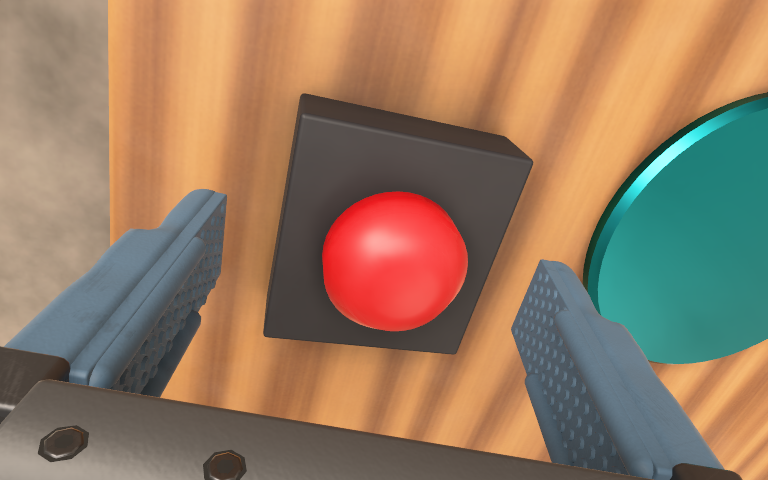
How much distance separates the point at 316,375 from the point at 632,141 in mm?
218

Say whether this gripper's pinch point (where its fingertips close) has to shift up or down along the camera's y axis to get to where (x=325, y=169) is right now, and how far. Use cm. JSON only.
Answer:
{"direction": "up", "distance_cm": 3.6}

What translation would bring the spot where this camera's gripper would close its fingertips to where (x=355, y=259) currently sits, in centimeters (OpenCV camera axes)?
(-0.9, 0.0, 3.8)

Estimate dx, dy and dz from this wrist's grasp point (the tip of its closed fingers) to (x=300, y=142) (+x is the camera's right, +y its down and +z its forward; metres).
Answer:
(-0.031, -0.046, 0.037)

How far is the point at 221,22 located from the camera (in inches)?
7.78

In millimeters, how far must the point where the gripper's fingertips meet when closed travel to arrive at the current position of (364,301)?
48

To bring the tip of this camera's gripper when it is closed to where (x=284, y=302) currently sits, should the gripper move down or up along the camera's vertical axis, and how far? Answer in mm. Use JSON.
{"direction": "down", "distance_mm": 21}

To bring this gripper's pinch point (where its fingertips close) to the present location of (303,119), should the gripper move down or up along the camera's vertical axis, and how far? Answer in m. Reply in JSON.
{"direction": "up", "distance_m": 0.054}

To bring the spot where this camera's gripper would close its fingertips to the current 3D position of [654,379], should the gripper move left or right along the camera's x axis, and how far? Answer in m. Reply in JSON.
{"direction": "right", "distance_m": 0.061}

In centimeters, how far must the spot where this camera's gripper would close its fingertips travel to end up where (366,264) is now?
3.7

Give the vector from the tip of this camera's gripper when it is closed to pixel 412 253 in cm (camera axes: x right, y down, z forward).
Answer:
(1.3, -0.3, 3.7)

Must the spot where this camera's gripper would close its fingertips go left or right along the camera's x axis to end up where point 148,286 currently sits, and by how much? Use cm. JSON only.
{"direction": "left", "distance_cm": 4.5}

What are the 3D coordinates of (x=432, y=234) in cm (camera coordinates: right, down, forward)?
(1.9, -0.2, 19.4)

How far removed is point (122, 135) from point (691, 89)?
0.876 feet

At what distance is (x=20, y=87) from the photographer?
2.999ft

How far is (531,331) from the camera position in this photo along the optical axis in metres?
0.15

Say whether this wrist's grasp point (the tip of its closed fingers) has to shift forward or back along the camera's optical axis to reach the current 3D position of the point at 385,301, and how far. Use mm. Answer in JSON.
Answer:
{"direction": "forward", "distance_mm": 45}

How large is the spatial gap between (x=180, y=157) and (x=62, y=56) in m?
0.89

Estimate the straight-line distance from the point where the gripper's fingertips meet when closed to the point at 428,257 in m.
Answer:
0.04

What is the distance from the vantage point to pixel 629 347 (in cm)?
11.6
